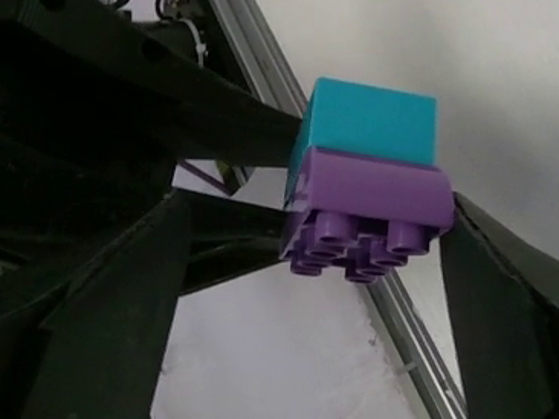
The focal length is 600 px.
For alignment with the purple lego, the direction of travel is right.
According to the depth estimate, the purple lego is thirteen centimetres from the camera.
